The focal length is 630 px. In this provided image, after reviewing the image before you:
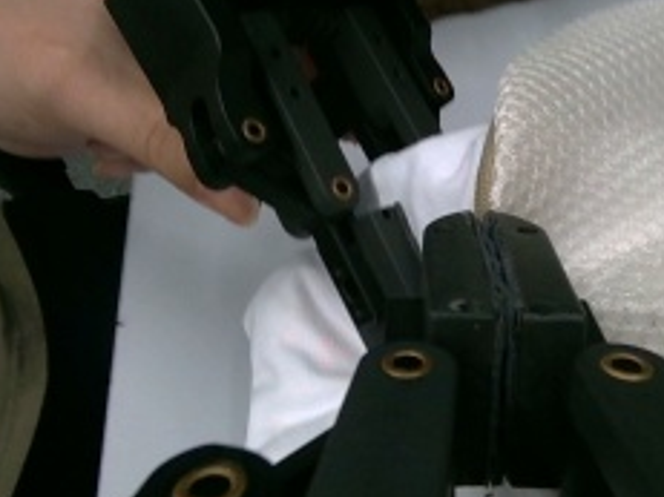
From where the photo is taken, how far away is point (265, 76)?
0.137 m

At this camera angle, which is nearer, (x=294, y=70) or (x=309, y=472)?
(x=309, y=472)

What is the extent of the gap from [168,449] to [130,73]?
0.496 ft

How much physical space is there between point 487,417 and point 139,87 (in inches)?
5.04

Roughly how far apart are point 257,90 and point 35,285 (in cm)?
31.5

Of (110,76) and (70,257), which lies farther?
(70,257)

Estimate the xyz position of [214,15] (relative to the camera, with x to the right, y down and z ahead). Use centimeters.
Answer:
(-2.4, -4.8, 13.1)

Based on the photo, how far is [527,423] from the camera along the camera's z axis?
7.6 centimetres

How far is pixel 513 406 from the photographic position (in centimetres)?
7.6

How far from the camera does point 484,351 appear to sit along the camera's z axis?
3.00 inches

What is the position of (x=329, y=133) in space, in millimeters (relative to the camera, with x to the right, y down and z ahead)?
(0, -26, 141)

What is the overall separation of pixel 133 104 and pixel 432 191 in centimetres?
8.0

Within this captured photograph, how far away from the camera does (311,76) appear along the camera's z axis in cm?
17.7

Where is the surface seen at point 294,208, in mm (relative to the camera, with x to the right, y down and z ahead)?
(-8, -9, 145)

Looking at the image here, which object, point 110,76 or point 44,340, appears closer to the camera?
point 110,76

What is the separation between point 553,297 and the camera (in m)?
0.077

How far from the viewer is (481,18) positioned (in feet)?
1.088

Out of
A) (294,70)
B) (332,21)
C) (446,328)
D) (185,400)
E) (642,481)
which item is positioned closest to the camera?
(642,481)

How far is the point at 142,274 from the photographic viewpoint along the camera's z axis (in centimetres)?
29.7

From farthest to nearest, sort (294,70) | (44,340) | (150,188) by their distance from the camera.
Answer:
(44,340), (150,188), (294,70)

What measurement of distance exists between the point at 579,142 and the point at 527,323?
0.280 ft

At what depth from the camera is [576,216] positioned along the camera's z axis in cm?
13.7

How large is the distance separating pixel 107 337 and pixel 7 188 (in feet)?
0.748
